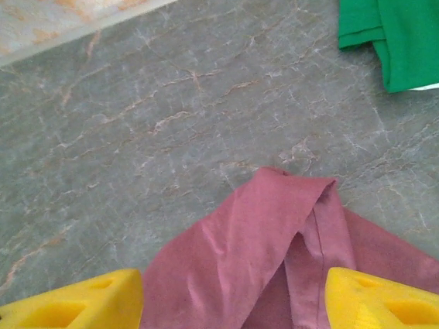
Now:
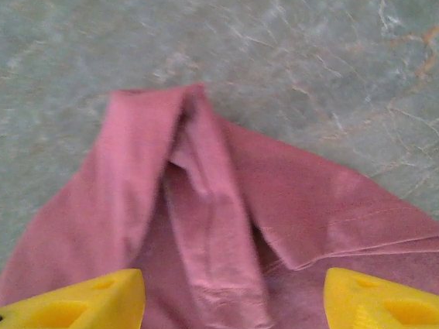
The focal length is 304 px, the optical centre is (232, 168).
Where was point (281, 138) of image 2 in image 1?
[377, 224]
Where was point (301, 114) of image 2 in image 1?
[394, 209]
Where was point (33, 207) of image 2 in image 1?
[157, 237]
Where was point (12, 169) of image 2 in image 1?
[142, 203]
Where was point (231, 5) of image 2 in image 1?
[346, 120]
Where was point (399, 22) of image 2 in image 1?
out of view
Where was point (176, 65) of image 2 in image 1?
[298, 153]
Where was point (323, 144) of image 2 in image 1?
[409, 234]
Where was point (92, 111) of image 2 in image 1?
[223, 173]
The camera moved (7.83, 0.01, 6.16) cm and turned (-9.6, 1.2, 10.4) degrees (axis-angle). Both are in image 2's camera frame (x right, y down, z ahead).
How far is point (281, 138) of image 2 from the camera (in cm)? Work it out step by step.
In image 1: (377, 224)
Lens distortion: small
With the camera's turn undone = (377, 224) rotated by (9.6, -1.2, -10.4) degrees = (371, 147)
Parallax in x = 371 - 281 = 90 px
Pixels from centre = 371 - 232 = 139 px
Depth = (focal length * move right - pixels from centre * move ahead) / parallax = (304 * 7.83 - 139 * 6.16) / 90 = (2380.32 - 856.24) / 90 = 1524.08 / 90 = 16.9 cm
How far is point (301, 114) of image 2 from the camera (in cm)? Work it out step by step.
In image 1: (394, 209)
Lens distortion: small
With the camera's turn undone = (394, 209) rotated by (9.6, -1.2, -10.4) degrees = (386, 129)
Parallax in x = 386 - 301 = 85 px
Pixels from centre = 386 - 232 = 154 px
Depth = (focal length * move right - pixels from centre * move ahead) / parallax = (304 * 7.83 - 154 * 6.16) / 85 = (2380.32 - 948.64) / 85 = 1431.68 / 85 = 16.8 cm
